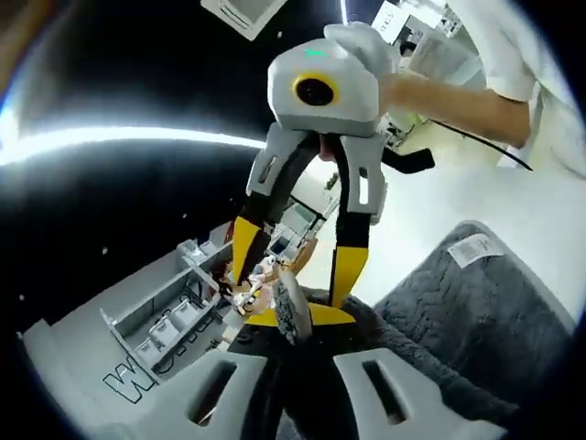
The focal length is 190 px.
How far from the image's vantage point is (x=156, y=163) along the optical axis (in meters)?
1.810

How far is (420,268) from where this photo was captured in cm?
18.5

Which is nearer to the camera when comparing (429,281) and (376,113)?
(376,113)

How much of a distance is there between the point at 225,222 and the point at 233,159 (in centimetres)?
182.6

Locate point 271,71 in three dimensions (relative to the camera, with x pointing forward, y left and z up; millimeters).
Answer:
(91, 15, 90)

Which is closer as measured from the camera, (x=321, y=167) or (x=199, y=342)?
(x=199, y=342)

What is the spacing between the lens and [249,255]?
0.468ft

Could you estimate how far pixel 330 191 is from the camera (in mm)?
3743

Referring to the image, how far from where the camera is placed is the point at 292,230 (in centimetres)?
517.7

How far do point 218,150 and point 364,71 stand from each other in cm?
321.0

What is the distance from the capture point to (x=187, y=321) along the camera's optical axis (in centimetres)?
169.2

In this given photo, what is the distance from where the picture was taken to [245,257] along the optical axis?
0.465ft

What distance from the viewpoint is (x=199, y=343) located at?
2.012m

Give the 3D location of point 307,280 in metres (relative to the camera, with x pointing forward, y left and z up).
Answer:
(0.815, -0.046, -0.265)

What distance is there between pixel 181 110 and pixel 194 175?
1.187 m

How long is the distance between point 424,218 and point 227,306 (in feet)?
10.443

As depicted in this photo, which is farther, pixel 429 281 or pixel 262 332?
pixel 429 281
